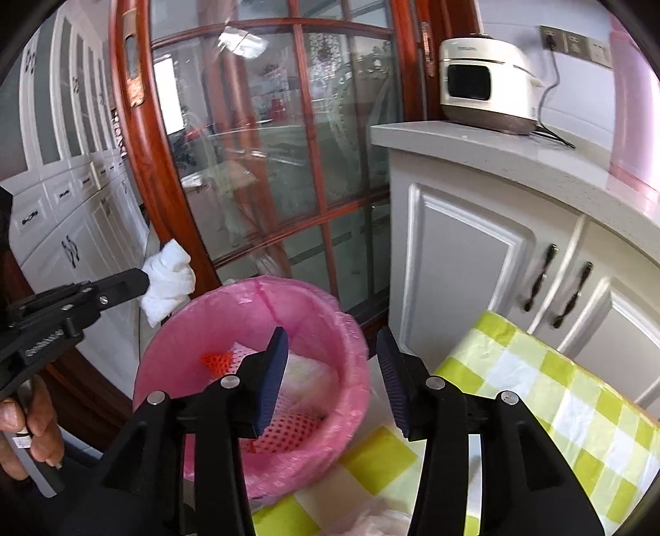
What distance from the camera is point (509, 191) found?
28.4 cm

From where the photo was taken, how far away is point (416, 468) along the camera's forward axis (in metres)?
0.17

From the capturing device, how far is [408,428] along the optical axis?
0.217ft

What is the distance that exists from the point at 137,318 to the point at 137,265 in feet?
2.03

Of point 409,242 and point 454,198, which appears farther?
point 409,242

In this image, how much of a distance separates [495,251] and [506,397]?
36.0cm

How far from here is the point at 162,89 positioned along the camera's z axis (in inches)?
11.17

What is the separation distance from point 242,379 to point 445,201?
16.95 inches

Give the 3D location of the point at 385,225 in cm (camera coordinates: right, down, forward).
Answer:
(17.9, -15.5, 82.6)

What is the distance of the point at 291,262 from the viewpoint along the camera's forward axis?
0.66 meters

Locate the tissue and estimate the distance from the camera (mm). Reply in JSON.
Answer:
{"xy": [169, 280], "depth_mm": 151}

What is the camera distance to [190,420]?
6.4 centimetres

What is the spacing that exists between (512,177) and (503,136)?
0.19 metres

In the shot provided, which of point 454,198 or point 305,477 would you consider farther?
point 454,198

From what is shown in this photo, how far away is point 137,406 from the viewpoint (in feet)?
0.55

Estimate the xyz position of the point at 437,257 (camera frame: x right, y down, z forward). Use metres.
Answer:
(0.212, -0.030, 0.478)

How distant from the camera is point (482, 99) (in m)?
0.36

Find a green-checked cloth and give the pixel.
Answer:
(536, 392)

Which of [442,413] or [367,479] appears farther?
[367,479]
